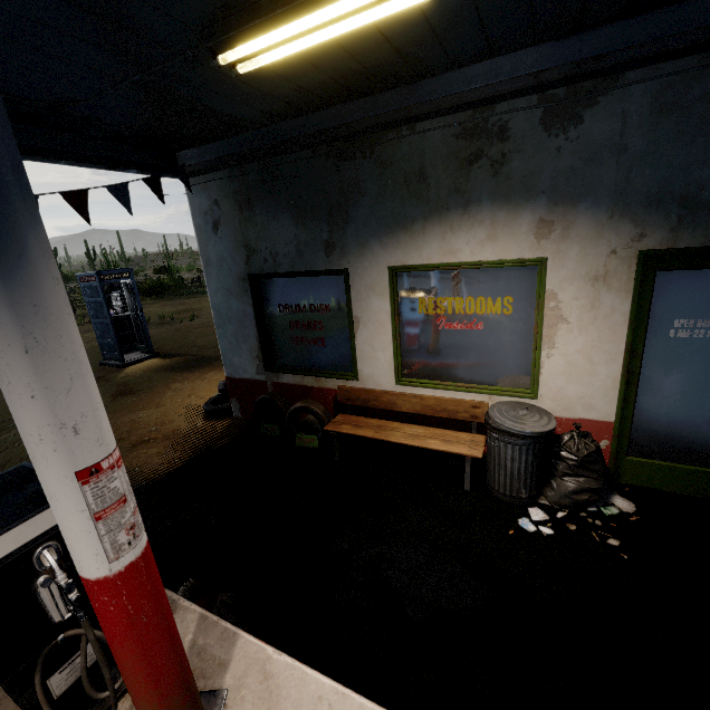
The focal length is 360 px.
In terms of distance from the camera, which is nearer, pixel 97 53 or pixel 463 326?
pixel 97 53

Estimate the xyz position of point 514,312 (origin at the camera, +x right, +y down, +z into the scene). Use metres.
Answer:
(1.77, -0.48, 3.99)

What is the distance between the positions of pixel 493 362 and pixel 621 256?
62.9 inches

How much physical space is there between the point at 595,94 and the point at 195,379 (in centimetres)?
873

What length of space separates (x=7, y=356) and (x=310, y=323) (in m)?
4.11

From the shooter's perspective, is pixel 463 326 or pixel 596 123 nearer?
pixel 596 123

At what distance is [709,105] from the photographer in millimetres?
2823

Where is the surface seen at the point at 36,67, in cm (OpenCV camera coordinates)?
(-237, -214, 265)

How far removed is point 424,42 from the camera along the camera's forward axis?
111 inches

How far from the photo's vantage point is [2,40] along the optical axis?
231cm

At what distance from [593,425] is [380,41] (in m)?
4.18

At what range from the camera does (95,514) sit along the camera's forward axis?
1.48 meters

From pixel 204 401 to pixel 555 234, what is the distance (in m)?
6.81

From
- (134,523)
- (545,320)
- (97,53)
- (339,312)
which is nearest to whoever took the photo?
(134,523)

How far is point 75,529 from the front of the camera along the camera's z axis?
4.81ft

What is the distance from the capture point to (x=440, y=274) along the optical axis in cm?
422

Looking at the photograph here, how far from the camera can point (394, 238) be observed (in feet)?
14.0

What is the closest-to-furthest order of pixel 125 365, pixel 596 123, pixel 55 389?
pixel 55 389 < pixel 596 123 < pixel 125 365

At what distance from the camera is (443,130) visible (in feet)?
12.1

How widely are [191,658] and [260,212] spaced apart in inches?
191

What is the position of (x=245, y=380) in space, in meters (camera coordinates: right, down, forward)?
(-1.92, 0.43, 6.24)

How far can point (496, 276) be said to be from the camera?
13.0 ft

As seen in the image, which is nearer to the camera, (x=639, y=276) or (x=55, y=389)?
(x=55, y=389)
